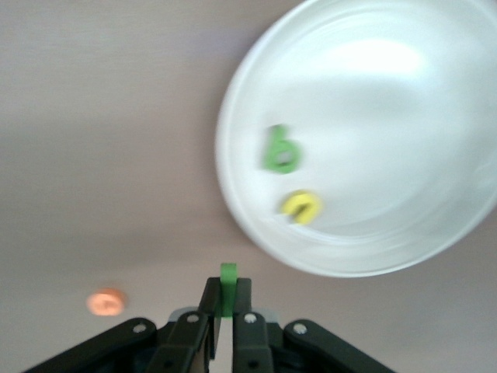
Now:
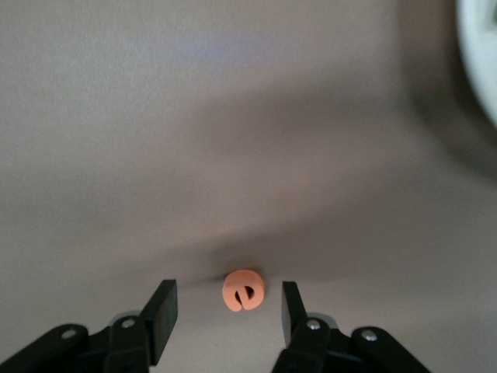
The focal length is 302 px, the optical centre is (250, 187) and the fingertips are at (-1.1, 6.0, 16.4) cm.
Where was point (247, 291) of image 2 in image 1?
[105, 304]
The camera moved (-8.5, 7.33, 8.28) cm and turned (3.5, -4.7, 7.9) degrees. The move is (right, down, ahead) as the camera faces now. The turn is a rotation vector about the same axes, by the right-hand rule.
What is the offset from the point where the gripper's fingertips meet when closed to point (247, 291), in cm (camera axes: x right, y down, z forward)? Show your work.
Match in image 1: (105, 304)
Lens distortion: small
Without the rotation = (105, 304) rotated by (-3.5, 4.7, -7.9) degrees = (149, 339)
Parallax in x = 149 - 247 = -98 px
Pixels from centre = 149 - 250 = -101 px
Depth = (focal length * move right - pixels from centre * move ahead) / parallax = (302 * (-8.5) - (-101) * 8.28) / (-98) = (-2567 - (-836.28)) / (-98) = -1730.72 / (-98) = 17.7 cm
Right of the camera = (x - centre x) * depth / focal length = (247 - 250) * 17.7 / 302 = -0.2 cm
Down from the camera = (y - centre y) * depth / focal length = (291 - 187) * 17.7 / 302 = 6.1 cm
Offset = (right, down, depth) - fingertips = (-0.2, 6.1, 17.7) - (-1.1, 6.0, 16.4) = (0.9, 0.1, 1.3) cm
Would closing now pinch that exact spot? maybe
